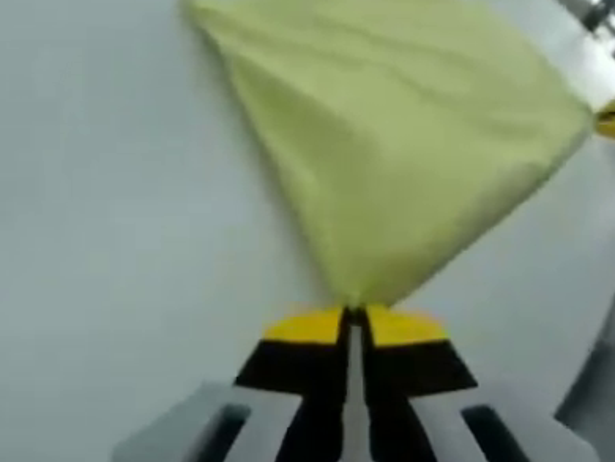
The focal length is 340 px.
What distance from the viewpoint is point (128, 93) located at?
14.5cm

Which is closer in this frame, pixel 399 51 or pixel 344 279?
pixel 344 279

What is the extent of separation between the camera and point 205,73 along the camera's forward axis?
161 mm

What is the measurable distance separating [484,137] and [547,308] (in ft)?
0.378

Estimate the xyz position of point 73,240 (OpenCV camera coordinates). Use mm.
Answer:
(-97, 9, 115)

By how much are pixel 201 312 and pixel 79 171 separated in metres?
0.083

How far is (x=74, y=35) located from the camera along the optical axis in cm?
14.8

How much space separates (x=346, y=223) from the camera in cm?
14.4

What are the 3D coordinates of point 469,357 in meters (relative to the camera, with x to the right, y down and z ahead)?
(0.072, 0.062, 0.136)

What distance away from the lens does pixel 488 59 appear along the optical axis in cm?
23.1

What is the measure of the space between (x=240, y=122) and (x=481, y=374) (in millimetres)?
169

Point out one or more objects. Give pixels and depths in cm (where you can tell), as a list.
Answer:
- white table [22,191]
- yellow garment [377,136]: 15.9 cm

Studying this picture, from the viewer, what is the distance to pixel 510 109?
20.8 centimetres

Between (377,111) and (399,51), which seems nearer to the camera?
(377,111)

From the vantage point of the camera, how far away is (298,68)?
166mm

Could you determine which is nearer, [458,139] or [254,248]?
[254,248]

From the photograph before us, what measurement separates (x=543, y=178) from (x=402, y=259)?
142mm

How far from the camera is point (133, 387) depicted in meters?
0.103
